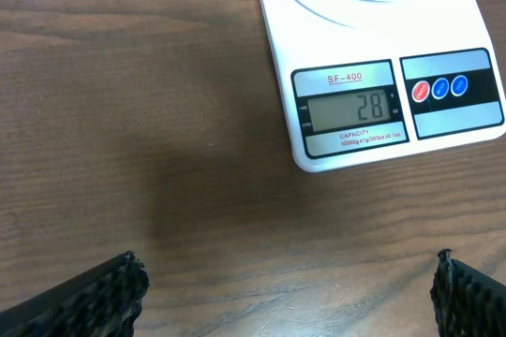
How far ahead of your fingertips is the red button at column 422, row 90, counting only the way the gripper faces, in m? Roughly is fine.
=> 0.13 m
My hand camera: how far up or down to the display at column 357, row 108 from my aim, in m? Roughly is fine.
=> 0.02 m up
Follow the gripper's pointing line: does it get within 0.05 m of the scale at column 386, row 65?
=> no
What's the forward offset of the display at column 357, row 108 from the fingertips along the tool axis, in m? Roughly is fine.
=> 0.12 m
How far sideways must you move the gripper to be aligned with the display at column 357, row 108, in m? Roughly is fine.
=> 0.04 m right
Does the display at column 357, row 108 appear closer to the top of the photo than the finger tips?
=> yes
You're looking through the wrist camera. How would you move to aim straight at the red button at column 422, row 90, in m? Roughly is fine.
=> 0.09 m right, 0.03 m up
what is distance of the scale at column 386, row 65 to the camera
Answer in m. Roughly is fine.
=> 0.20 m
